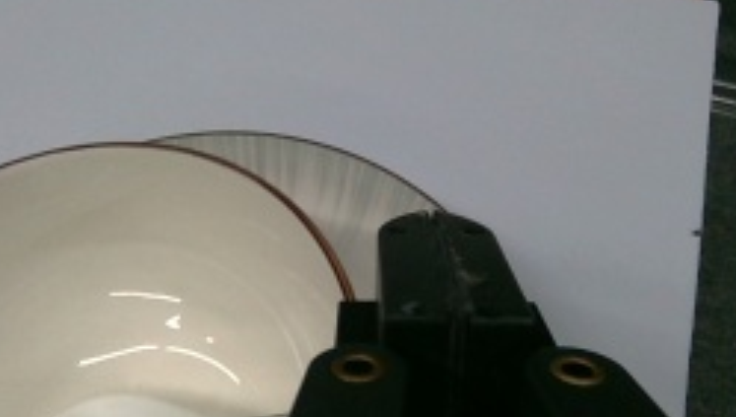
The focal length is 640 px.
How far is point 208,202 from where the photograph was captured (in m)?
0.149

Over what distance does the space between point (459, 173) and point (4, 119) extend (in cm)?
18.0

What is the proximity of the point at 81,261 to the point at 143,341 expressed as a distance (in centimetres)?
2.6

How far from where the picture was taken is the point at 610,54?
0.872 ft

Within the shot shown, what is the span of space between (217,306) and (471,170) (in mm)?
111

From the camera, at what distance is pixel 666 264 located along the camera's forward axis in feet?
0.692

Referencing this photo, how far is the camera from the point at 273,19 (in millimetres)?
283

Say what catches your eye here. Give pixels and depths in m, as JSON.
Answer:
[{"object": "bowl", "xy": [10, 306], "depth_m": 0.153}, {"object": "plate", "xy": [344, 175], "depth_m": 0.200}]

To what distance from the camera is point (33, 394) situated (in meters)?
0.160

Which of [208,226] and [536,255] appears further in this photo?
[536,255]

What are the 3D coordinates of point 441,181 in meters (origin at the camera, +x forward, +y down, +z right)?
(0.231, -0.009, 0.026)

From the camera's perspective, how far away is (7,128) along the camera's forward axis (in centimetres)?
25.0

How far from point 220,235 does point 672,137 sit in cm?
17.6

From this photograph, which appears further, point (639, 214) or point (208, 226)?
point (639, 214)

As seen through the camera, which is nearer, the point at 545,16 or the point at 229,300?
the point at 229,300

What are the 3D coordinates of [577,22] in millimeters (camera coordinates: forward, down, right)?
(278, -80, 90)

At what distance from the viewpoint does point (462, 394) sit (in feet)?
0.271

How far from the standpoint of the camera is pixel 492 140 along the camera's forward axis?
241 mm
